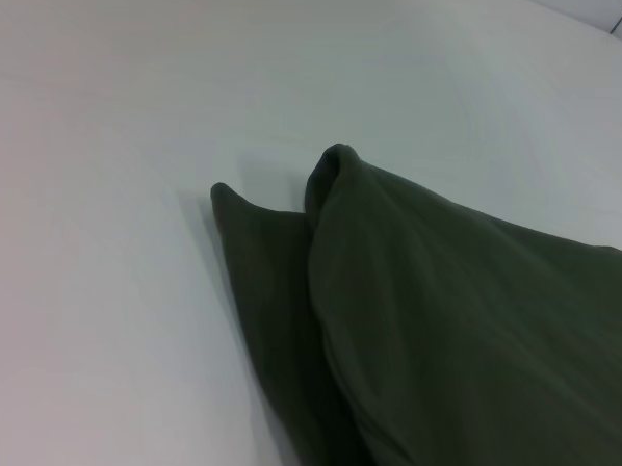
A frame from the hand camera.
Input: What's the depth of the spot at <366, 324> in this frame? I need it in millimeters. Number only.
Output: 265
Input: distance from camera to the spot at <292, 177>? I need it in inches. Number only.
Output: 14.6
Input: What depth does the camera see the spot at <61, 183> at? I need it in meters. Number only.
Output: 0.287
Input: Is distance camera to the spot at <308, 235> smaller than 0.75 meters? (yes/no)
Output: yes
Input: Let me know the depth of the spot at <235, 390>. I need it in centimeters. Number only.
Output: 24.2
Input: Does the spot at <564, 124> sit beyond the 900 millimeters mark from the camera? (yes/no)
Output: no
